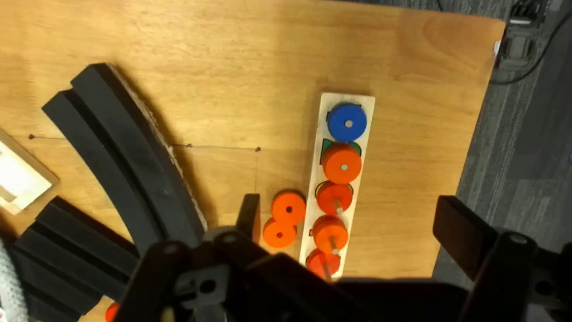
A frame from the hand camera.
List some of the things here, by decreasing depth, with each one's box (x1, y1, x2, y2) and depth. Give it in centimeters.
- orange wooden disc: [263, 219, 296, 249]; 36.7 cm
- orange wooden disc: [306, 249, 341, 279]; 36.6 cm
- black grooved block: [9, 248, 102, 315]; 36.5 cm
- orange wooden disc: [271, 191, 306, 226]; 35.2 cm
- orange wooden disc: [312, 215, 349, 254]; 34.1 cm
- black grooved block: [15, 223, 129, 301]; 33.9 cm
- orange wooden disc: [316, 182, 353, 215]; 33.7 cm
- black grooved block: [36, 197, 139, 276]; 32.8 cm
- wooden peg board: [299, 93, 375, 279]; 31.7 cm
- orange wooden disc: [322, 144, 362, 184]; 31.4 cm
- wooden peg board: [0, 130, 58, 215]; 31.4 cm
- blue wooden disc: [327, 103, 367, 142]; 31.2 cm
- black grooved block: [72, 64, 205, 247]; 26.3 cm
- black grooved block: [42, 91, 165, 255]; 26.1 cm

